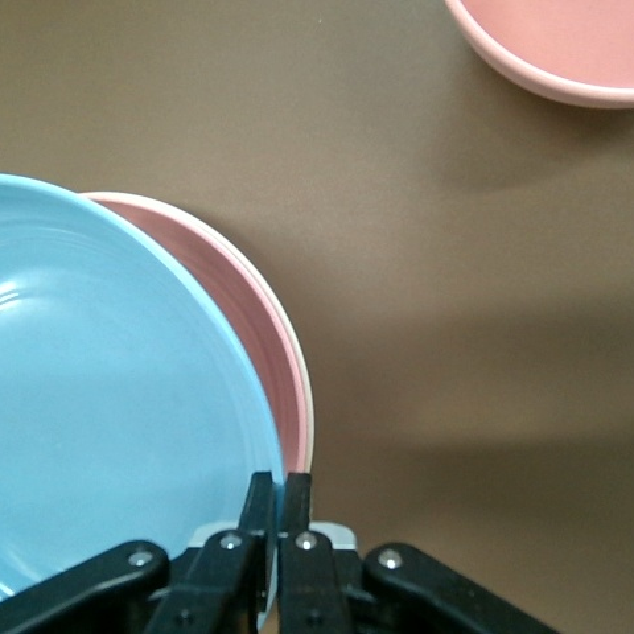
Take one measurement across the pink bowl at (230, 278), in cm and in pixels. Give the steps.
True span ≈ 12.3 cm
Edges: (143, 197), (312, 425)
Span in pixels = sqrt((312 - 143)^2 + (425 - 197)^2) = 284 px
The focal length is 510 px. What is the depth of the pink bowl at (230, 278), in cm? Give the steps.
Distance = focal length * true span / span in pixels = 510 * 12.3 / 284 = 22.1 cm
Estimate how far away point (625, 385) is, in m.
0.207
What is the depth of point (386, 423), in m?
0.230
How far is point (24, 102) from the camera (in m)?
0.258
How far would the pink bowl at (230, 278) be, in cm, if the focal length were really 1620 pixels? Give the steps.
Distance = focal length * true span / span in pixels = 1620 * 12.3 / 284 = 70.2 cm
